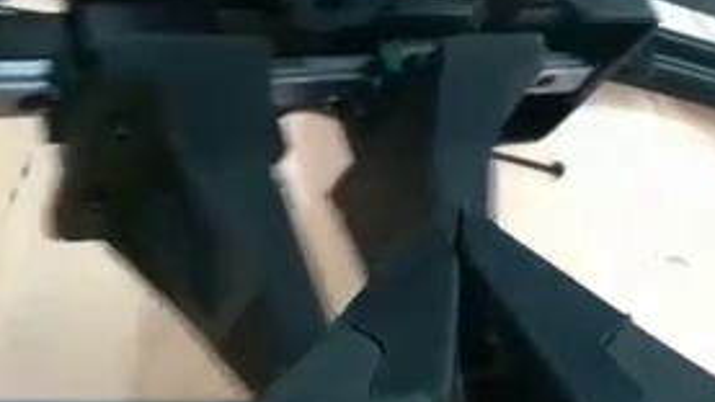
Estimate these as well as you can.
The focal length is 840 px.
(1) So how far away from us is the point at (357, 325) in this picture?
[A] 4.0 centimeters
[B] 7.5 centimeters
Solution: B
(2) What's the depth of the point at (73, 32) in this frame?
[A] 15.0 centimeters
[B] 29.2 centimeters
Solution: A
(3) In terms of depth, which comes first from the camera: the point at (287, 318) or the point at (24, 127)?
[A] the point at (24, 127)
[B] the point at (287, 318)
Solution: B
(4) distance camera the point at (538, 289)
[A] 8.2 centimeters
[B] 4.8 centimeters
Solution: A
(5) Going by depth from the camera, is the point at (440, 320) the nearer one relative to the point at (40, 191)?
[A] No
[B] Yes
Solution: B
